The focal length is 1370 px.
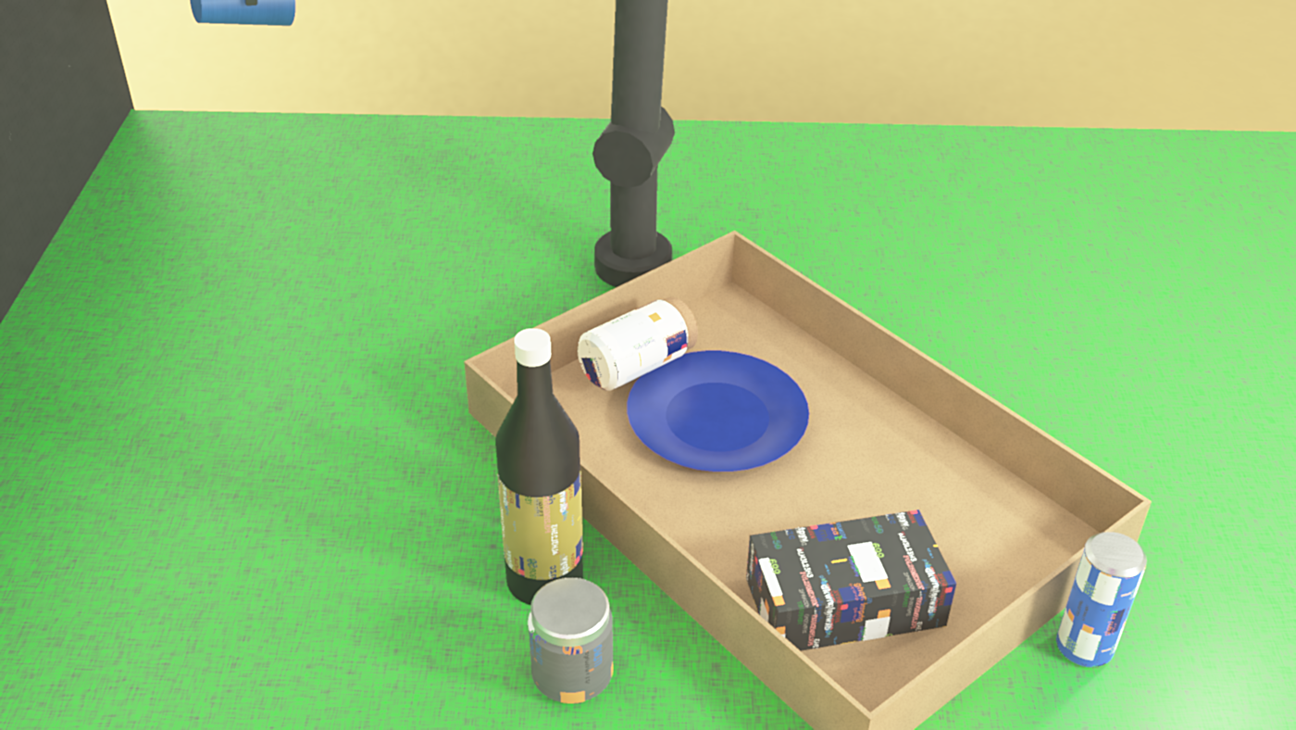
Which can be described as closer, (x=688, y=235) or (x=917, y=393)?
(x=917, y=393)

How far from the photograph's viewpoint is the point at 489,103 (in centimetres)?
370.8

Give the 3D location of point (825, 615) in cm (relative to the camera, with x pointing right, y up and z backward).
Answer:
(16.3, -23.0, -125.9)

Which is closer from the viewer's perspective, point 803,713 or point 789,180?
point 803,713

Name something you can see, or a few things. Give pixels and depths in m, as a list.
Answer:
- plate (718, 410): 1.538 m
- box (850, 580): 1.271 m

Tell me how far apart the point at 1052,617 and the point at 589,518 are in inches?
18.33

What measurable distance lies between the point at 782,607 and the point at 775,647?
0.139 ft

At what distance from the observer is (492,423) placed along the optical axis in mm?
1503

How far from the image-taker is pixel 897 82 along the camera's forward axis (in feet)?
12.548

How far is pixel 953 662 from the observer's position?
1.204 meters

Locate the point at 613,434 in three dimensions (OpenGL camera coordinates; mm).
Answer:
(-38, -77, -1512)

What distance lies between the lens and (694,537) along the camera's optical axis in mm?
1396

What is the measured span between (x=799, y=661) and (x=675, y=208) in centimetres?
82.2

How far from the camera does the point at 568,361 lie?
1603 mm

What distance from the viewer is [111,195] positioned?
6.142 feet

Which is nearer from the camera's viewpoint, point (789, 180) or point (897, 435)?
point (897, 435)

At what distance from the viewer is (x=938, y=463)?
1.483 meters

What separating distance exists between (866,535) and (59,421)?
891 mm
